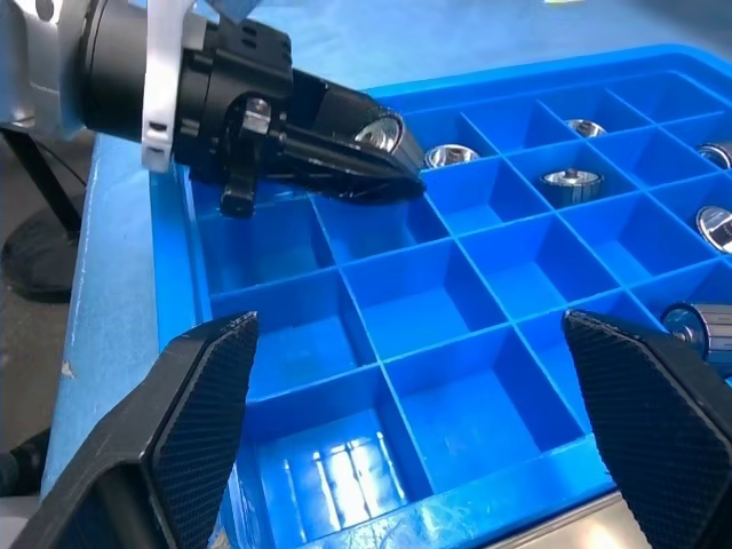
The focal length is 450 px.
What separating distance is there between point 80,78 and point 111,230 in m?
0.142

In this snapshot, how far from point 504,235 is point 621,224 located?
0.077 m

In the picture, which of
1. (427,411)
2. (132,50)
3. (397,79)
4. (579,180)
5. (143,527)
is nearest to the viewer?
(143,527)

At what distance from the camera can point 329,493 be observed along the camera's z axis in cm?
17.5

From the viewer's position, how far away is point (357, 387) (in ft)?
0.577

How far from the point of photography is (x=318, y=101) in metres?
0.210

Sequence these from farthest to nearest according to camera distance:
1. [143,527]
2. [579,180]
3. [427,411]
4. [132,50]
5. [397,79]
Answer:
[397,79]
[579,180]
[427,411]
[132,50]
[143,527]

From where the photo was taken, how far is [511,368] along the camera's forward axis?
19.0cm

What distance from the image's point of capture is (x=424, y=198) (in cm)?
23.3

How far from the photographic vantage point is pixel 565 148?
10.39 inches

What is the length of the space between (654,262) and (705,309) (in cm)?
5.2

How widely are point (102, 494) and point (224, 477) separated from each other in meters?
0.027

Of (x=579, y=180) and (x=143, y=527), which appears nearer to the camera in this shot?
(x=143, y=527)

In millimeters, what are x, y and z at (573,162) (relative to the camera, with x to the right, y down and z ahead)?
(128, -67, 269)

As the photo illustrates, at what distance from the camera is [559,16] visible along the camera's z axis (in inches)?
19.87

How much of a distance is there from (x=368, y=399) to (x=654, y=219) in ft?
0.572

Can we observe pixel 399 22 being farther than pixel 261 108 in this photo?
Yes

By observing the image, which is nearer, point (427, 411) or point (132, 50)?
point (132, 50)

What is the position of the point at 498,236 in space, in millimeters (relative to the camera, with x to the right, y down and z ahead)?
(67, -19, 220)

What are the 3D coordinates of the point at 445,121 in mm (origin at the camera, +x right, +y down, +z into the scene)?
(53, -96, 281)

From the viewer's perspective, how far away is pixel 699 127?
0.903 ft

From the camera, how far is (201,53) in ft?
0.502

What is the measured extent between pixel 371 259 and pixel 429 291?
4.5cm
